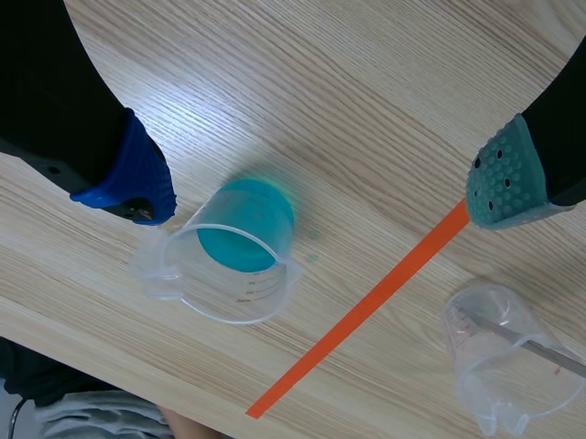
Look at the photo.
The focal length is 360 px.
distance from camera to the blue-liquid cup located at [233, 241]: 12.3 inches
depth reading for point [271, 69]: 10.4 inches
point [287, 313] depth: 14.8 inches
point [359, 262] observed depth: 13.3 inches
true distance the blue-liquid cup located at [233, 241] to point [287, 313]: 4.4 inches
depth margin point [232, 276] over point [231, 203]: 1.8 inches
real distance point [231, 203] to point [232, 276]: 3.0 inches
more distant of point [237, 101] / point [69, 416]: Point [69, 416]
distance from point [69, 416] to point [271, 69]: 30.8 inches
